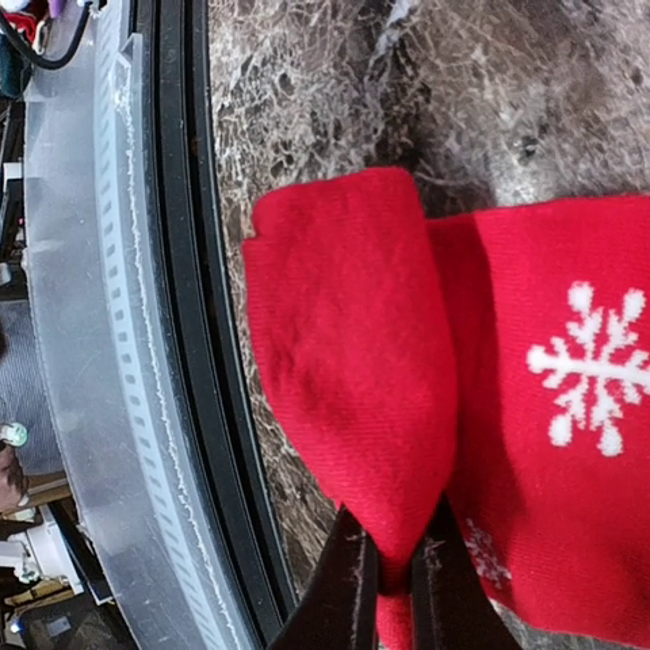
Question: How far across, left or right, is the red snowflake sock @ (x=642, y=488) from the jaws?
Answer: Right by 3.7 cm

